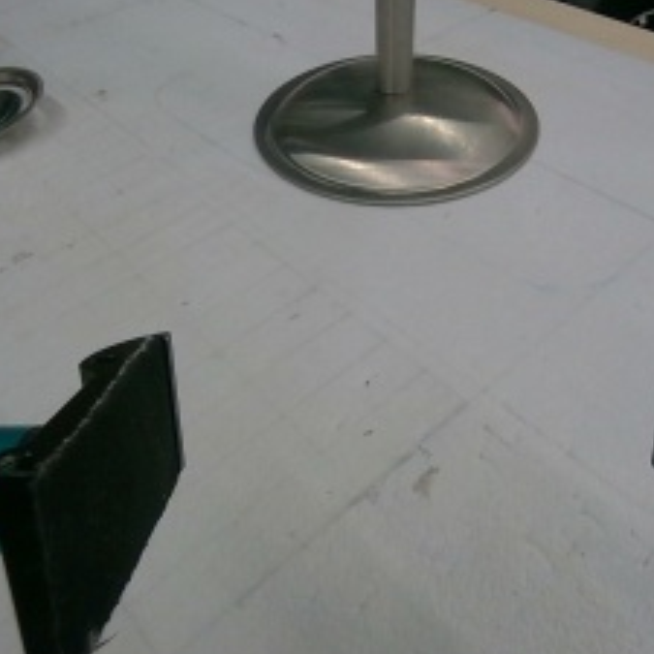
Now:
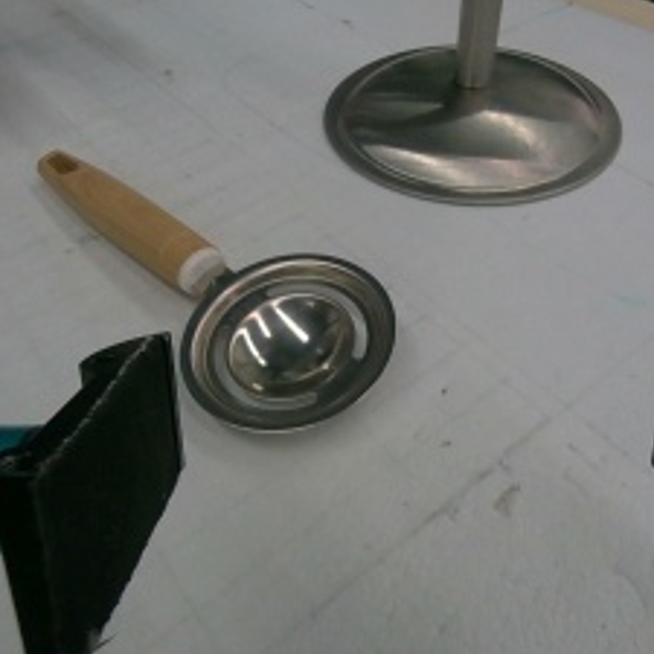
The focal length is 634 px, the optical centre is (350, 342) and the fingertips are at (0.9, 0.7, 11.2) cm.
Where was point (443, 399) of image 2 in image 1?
[366, 390]
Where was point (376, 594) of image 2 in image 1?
[300, 578]
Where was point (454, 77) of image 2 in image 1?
[376, 84]
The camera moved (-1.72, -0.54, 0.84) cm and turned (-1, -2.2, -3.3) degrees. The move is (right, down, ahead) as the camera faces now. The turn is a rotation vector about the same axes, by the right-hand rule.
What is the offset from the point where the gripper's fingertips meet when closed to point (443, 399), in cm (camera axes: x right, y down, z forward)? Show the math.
In image 1: (366, 390)
Lens distortion: small
Without the rotation = (366, 390) rotated by (1, 2.2, 3.3) degrees = (388, 381)
Parallax in x = 388 − 443 = -55 px
Pixels from centre = 388 − 350 = 38 px
Depth = (focal length × move right − pixels from centre × move ahead) ÷ parallax = (634 × (-1.72) − 38 × 0.84) ÷ (-55) = (-1090.48 − 31.92) ÷ (-55) = -1122.4 ÷ (-55) = 20.4 cm
Right of the camera = (x − centre x) × depth ÷ focal length = (443 − 350) × 20.4 ÷ 634 = 3.0 cm
Down from the camera = (y − centre y) × depth ÷ focal length = (399 − 342) × 20.4 ÷ 634 = 1.8 cm
Offset = (right, down, depth) − fingertips = (3.0, 1.8, 20.4) − (0.9, 0.7, 11.2) = (2.1, 1.1, 9.2) cm
Between the fingers? no
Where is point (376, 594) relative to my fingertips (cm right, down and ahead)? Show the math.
In image 1: (300, 578)
Lens distortion: small
Without the rotation = (300, 578) rotated by (1, 2.2, 3.3) degrees = (312, 562)
Parallax in x = 312 − 376 = -64 px
Pixels from centre = 312 − 350 = -38 px
Depth = (focal length × move right − pixels from centre × move ahead) ÷ parallax = (634 × (-1.72) − (-38) × 0.84) ÷ (-64) = (-1090.48 − (-31.92)) ÷ (-64) = -1058.56 ÷ (-64) = 16.5 cm
Right of the camera = (x − centre x) × depth ÷ focal length = (376 − 350) × 16.5 ÷ 634 = 0.7 cm
Down from the camera = (y − centre y) × depth ÷ focal length = (594 − 342) × 16.5 ÷ 634 = 6.6 cm
Offset = (right, down, depth) − fingertips = (0.7, 6.6, 16.5) − (0.9, 0.7, 11.2) = (-0.2, 5.9, 5.3) cm
Between the fingers? no
